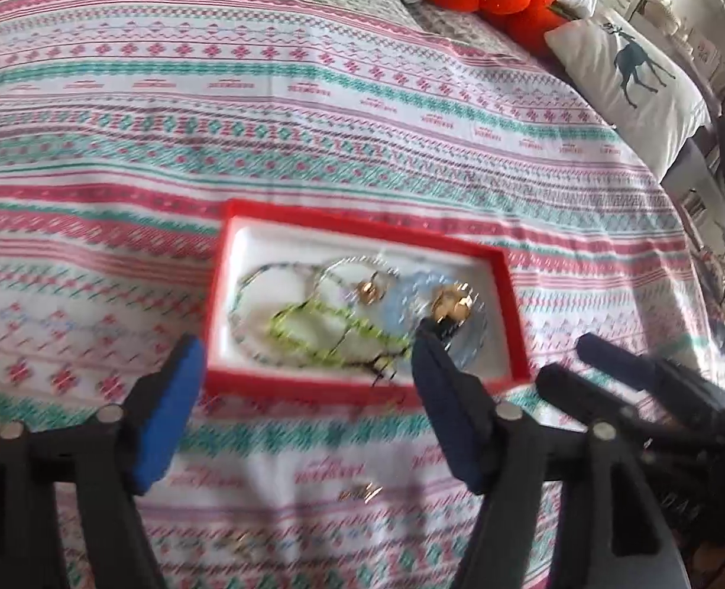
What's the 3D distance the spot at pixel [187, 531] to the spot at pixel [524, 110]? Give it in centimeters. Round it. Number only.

54

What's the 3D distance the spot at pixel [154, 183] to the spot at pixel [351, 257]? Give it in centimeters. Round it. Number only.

14

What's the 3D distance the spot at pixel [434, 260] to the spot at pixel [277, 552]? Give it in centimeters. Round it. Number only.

20

